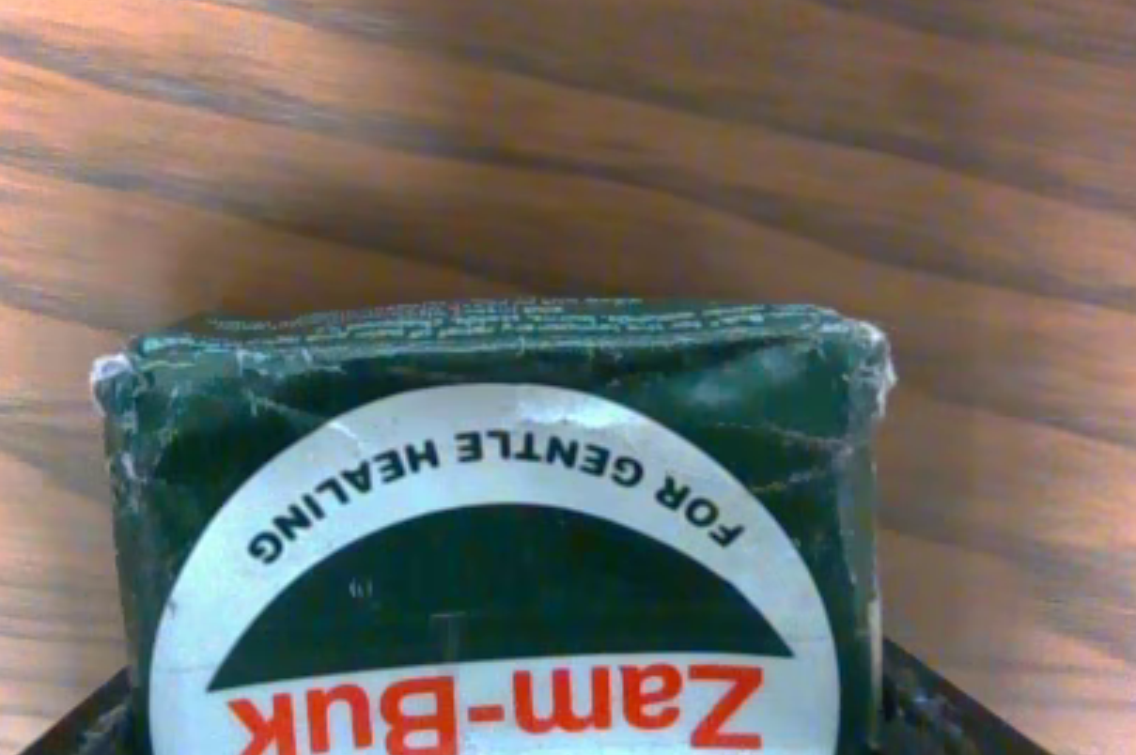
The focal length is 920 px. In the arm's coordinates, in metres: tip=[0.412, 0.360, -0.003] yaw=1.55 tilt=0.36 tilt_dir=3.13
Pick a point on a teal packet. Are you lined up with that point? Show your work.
Teal packet: at (503, 621)
Spot straight below the gripper: (483, 714)
Error right in the image ≈ 0.002 m
Error up in the image ≈ 0.018 m
Image right, in the arm's axes = (cos(yaw), sin(yaw)) = (cos(1.55), sin(1.55)) = (0.021, 1.000)
Image up, in the arm's axes = (-sin(yaw), cos(yaw)) = (-1.000, 0.021)
Move = error right × image right + error up × image up = 0.002 × (0.021, 1.000) + 0.018 × (-1.000, 0.021) = (-0.018, 0.002) m
Target = tip + move = (0.412, 0.360) + (-0.018, 0.002) = (0.394, 0.362) m
Length of the move = √((-0.018)² + 0.002²) = 0.018 m
Lined up (within 0.02 m)? 0.018 < 0.02, so yes
